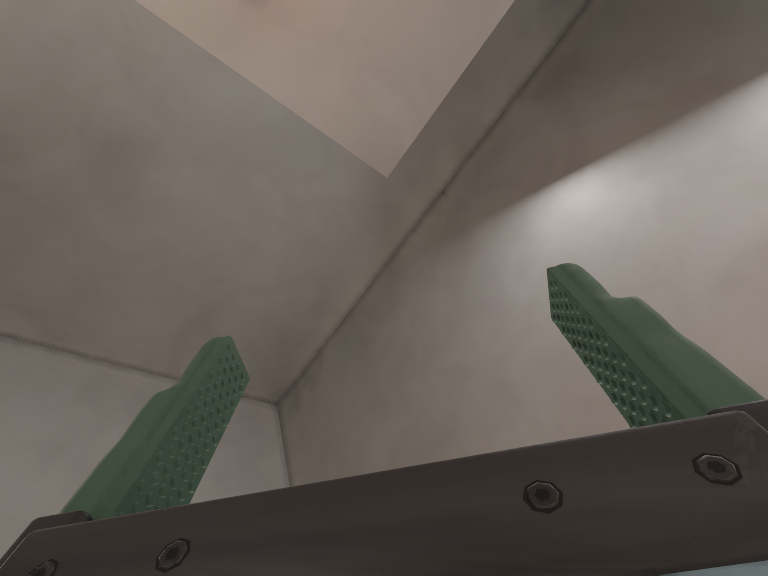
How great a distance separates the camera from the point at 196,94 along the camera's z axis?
2123 mm

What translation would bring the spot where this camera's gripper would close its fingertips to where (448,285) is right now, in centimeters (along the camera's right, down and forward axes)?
(36.8, -2.8, 231.1)

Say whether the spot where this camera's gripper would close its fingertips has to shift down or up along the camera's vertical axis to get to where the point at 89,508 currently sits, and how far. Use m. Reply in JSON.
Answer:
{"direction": "down", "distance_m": 0.032}

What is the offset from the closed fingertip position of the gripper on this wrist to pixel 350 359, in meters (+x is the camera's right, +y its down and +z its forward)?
(-0.229, 0.472, 2.768)

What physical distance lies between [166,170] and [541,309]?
2.015m

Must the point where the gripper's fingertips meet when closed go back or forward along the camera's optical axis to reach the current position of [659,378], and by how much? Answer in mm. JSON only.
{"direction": "back", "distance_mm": 67}

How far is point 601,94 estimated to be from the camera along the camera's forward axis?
2151 mm

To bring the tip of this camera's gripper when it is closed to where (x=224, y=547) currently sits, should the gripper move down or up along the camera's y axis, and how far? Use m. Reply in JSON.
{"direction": "down", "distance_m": 0.022}

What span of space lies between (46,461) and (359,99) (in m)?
2.233

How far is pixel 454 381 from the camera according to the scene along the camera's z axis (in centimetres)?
215.8

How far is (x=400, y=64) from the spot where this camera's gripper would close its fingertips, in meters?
1.525

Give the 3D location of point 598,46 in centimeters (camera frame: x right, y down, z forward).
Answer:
(114.3, -128.7, 229.2)

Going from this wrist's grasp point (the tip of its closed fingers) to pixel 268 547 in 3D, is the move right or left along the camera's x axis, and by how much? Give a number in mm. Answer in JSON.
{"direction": "left", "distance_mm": 17}

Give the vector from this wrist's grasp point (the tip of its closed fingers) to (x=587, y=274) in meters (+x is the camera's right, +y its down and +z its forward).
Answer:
(0.060, -0.018, -0.022)

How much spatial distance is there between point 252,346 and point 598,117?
2.534m

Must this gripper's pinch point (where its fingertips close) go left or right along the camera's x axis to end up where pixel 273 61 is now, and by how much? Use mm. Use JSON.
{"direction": "left", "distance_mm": 346}

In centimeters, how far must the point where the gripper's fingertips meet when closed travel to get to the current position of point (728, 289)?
170.8

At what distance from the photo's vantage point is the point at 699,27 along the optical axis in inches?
73.98

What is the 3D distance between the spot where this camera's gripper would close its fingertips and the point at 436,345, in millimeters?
2238

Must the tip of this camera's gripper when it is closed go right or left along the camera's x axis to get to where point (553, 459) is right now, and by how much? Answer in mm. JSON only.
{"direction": "right", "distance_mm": 21}
